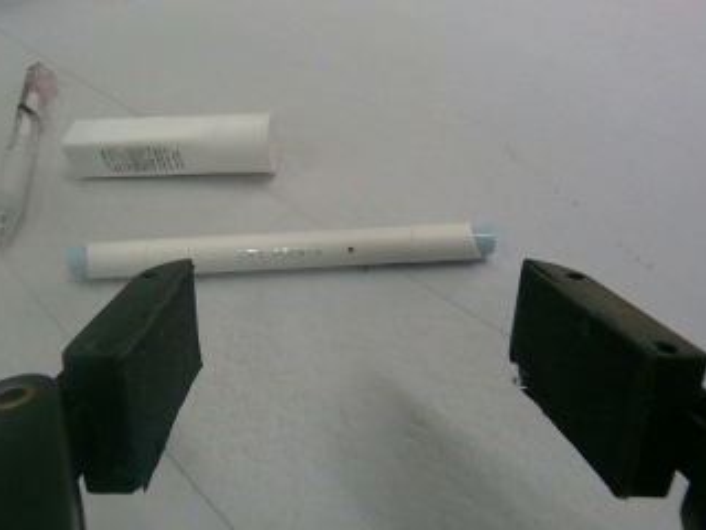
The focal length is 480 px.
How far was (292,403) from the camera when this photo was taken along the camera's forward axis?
13.7 cm

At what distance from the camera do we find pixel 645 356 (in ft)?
0.229

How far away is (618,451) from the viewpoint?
7.5cm

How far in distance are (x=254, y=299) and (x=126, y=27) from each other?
0.844 feet

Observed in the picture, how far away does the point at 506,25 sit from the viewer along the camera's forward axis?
29.7 cm

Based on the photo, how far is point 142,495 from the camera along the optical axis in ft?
0.393

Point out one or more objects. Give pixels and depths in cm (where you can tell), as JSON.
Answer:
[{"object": "clear pen", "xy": [20, 155]}, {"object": "short white stick-shaped box", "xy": [170, 144], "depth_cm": 18.7}, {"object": "long white marker", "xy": [281, 252], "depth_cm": 16.2}]

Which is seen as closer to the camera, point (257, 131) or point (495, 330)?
point (495, 330)

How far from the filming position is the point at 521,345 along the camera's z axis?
100 mm

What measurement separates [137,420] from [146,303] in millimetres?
19

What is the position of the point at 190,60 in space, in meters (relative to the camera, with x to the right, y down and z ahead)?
(-0.096, -0.120, 0.274)

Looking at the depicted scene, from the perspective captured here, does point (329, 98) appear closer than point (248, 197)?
No

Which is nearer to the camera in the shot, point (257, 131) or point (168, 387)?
point (168, 387)

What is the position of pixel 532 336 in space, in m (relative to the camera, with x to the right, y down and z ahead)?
(0.035, 0.014, 0.097)

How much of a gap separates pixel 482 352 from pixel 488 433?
0.083 ft

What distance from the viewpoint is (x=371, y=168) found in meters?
0.206

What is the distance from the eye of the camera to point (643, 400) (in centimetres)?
7.1
